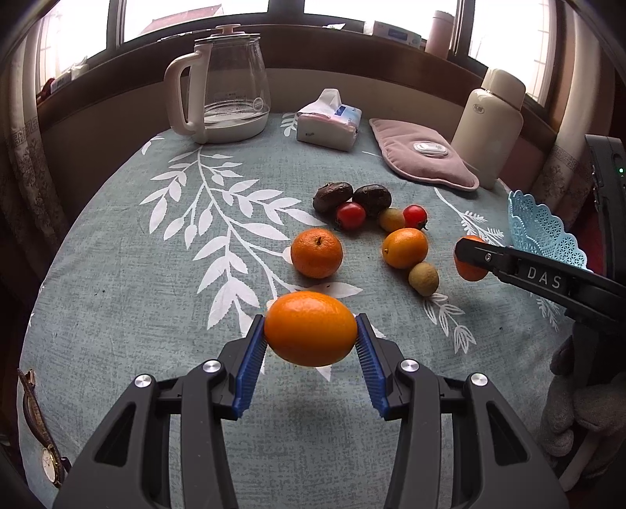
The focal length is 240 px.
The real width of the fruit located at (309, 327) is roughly 4 cm.
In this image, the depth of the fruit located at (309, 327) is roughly 10 cm.
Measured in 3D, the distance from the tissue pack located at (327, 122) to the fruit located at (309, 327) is 33 cm.
